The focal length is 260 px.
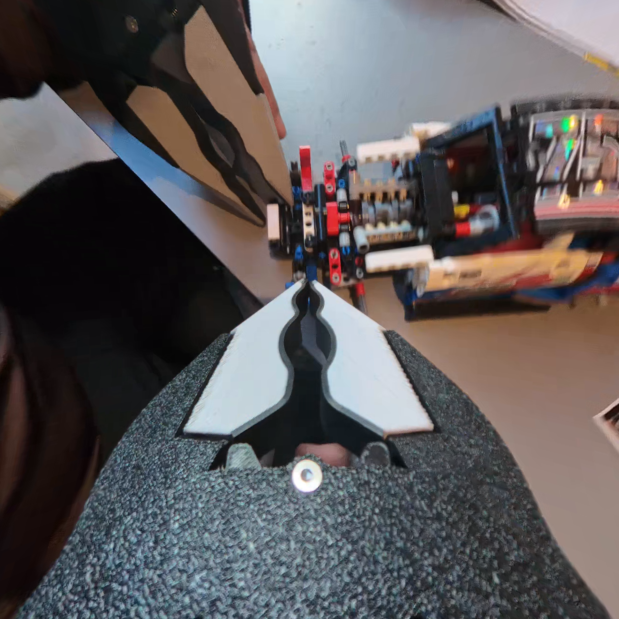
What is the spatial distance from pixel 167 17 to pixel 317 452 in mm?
251

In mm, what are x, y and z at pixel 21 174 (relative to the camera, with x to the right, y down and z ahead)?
(-1093, -512, 985)

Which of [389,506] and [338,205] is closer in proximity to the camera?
[389,506]

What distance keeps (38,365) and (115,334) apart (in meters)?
0.07

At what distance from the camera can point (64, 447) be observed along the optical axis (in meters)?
0.24

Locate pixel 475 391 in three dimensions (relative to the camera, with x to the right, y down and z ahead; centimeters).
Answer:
(11.9, 5.9, 18.6)

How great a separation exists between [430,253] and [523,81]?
0.20 metres

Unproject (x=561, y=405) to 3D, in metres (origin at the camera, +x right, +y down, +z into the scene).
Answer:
(0.177, 0.068, 0.183)

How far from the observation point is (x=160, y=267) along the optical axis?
360 mm

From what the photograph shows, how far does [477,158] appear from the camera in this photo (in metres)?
0.19

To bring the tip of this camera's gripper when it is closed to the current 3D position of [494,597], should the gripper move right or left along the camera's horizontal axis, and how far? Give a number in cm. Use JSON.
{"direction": "right", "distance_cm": 2.7}

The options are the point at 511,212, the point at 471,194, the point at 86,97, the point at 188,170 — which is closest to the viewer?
the point at 511,212

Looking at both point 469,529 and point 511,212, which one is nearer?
point 469,529

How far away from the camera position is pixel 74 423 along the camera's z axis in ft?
0.83

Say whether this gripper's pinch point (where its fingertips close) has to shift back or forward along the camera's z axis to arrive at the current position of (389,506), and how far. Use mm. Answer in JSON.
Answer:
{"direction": "back", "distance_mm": 105}

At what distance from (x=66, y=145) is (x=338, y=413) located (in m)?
1.49

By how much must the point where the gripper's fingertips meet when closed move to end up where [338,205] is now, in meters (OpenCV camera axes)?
(0.021, -0.058, 0.027)

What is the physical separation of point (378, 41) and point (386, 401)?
1.001 feet

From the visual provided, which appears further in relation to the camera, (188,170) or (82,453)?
(82,453)

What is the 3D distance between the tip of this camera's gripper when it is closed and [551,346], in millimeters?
184

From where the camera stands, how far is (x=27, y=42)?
0.20 meters

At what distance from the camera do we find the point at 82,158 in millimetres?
994

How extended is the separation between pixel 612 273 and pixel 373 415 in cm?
17.9

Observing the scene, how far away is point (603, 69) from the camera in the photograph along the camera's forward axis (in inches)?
8.51

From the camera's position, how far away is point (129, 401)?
28.1 centimetres

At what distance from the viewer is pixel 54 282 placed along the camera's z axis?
0.29 metres

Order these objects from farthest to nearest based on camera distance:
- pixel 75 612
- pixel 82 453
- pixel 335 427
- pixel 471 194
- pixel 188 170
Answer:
pixel 82 453 > pixel 471 194 > pixel 188 170 > pixel 335 427 > pixel 75 612
